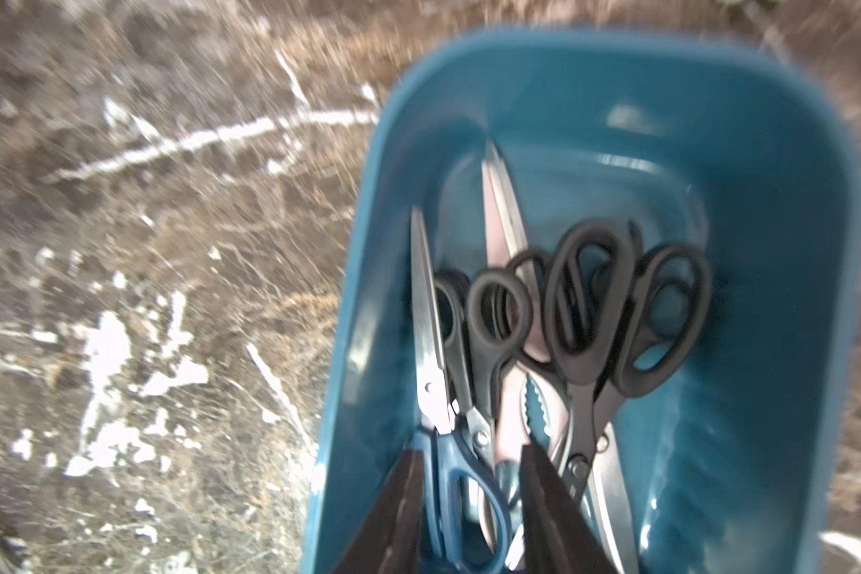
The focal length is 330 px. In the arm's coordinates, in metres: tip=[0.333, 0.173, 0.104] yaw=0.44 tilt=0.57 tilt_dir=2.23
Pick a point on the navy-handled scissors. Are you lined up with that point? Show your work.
Navy-handled scissors: at (450, 460)
Spot straight below the gripper: (493, 411)
Gap right in the image ≈ -0.020 m
Gap up in the image ≈ -0.021 m
Image right, in the arm's axes = (cos(yaw), sin(yaw)) = (cos(0.44), sin(0.44)) = (0.905, 0.426)
Image up, in the arm's axes = (-sin(yaw), cos(yaw)) = (-0.426, 0.905)
Move = gap right * image right + gap up * image up = -0.020 * (0.905, 0.426) + (-0.021) * (-0.426, 0.905) = (-0.009, -0.028) m
New position = tip + move = (0.333, 0.173) + (-0.009, -0.028) = (0.324, 0.145) m
Distance to move = sqrt((-0.009)^2 + (-0.028)^2) = 0.029 m
Lined up (within 0.02 m)? 0.029 >= 0.02, so no
